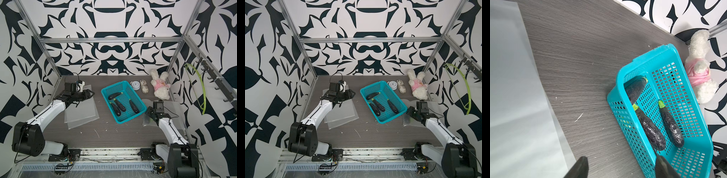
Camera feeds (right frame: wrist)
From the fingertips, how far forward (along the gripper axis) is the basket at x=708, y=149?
19.9 centimeters
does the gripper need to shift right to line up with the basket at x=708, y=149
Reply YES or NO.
YES
